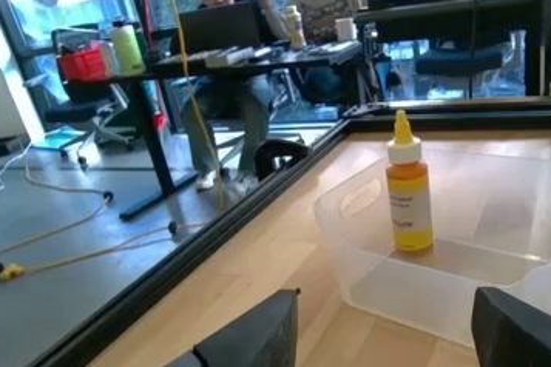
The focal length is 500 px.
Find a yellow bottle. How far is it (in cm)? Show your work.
Location: (406, 187)
Endpoints: (386, 183), (427, 180)
Apparent span = √((427 - 386)² + (183 - 180)²) = 41 px
True span ≈ 3.3 cm
Depth = focal length × true span / apparent span = 500 × 3.3 / 41 = 40.2 cm
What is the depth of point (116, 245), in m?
2.48
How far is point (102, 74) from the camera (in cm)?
238.3
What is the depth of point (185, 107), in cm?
276.8
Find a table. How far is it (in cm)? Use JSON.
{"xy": [238, 63], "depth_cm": 201.7}
